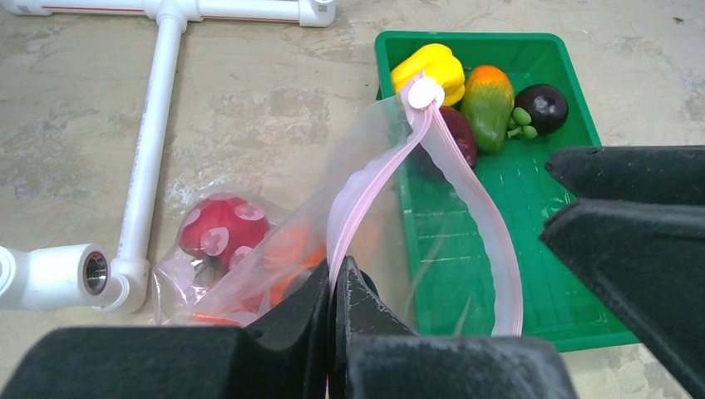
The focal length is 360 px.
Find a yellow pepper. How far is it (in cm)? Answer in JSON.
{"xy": [434, 60], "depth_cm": 40.7}
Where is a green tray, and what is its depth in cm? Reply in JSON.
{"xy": [569, 317], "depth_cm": 39.2}
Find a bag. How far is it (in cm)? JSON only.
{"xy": [346, 224], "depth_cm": 13.4}
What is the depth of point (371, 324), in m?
0.079
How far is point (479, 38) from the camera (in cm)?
43.8
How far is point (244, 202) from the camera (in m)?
0.322
